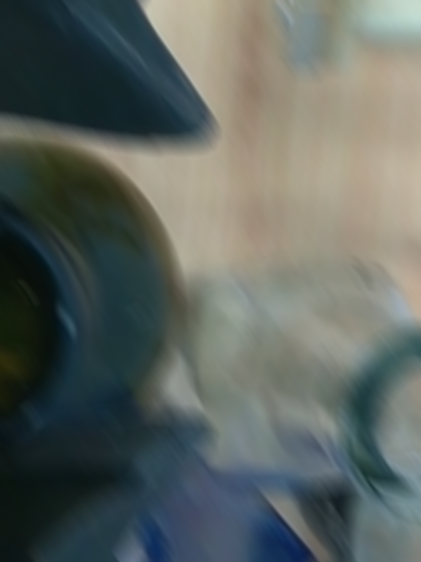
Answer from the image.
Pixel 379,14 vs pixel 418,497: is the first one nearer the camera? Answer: no
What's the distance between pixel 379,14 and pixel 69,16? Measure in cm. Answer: 14.9 centimetres
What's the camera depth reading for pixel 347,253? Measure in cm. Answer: 39.2 centimetres
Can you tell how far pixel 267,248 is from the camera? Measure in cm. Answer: 38.7 centimetres
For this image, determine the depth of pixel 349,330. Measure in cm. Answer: 15.3 centimetres
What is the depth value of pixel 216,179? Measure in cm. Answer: 38.3 centimetres
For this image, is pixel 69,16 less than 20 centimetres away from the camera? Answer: yes
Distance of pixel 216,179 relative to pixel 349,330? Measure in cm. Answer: 23.7 centimetres
